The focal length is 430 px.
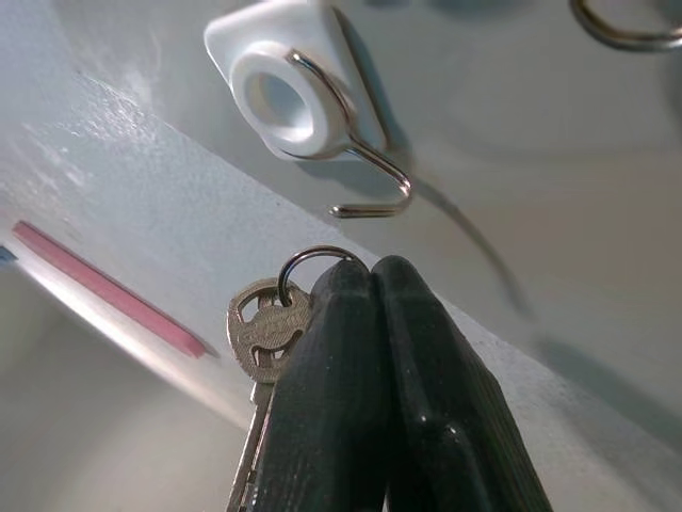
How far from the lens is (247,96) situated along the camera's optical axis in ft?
0.362

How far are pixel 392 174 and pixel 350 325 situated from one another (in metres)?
0.053

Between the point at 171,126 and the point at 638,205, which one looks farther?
the point at 171,126

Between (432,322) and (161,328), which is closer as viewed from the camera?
(432,322)

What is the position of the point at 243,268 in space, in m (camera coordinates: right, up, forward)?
(-0.056, -0.010, 0.247)

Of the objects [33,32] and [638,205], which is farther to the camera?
[33,32]

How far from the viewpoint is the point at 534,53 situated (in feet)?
0.233

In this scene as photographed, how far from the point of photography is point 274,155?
0.141 metres

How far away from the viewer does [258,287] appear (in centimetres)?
11.0

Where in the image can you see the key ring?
(314, 258)

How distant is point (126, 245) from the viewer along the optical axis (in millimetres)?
349

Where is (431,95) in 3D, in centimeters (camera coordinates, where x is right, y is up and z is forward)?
(1.9, 3.2, 8.9)

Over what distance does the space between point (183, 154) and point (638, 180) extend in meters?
0.160

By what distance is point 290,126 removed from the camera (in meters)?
0.111

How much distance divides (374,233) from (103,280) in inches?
19.64

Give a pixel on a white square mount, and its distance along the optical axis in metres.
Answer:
(272, 83), 0.103 metres

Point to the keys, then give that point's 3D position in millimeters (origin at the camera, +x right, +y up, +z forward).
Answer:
(261, 338), at (-20, -22, 108)

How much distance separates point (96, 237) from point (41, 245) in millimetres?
234

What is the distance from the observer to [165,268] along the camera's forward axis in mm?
338

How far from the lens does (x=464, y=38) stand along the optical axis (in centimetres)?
7.6
